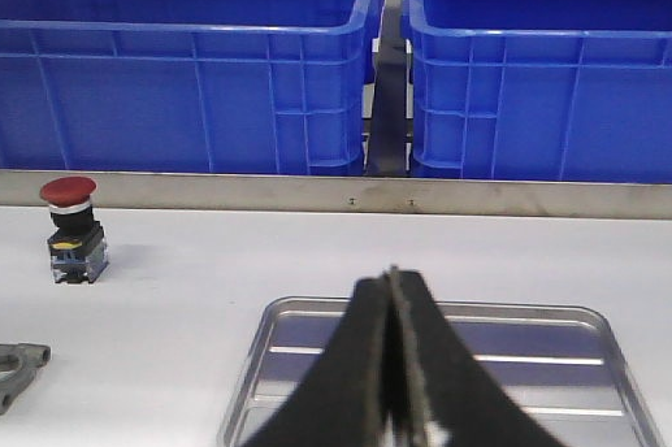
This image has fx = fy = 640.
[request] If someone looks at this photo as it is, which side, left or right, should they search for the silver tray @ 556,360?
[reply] Right.
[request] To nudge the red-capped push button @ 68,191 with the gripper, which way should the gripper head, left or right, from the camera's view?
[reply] Left.
